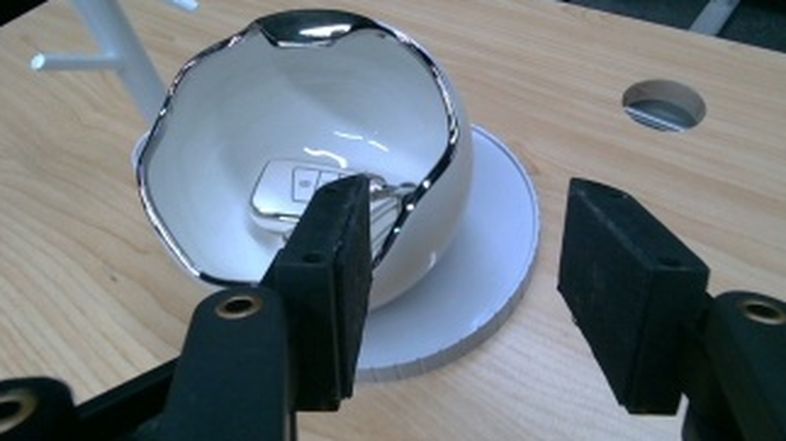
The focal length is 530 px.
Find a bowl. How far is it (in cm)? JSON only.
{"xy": [317, 101], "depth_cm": 27.4}
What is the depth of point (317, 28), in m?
0.21
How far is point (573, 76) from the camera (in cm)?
35.7
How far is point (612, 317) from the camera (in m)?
0.08
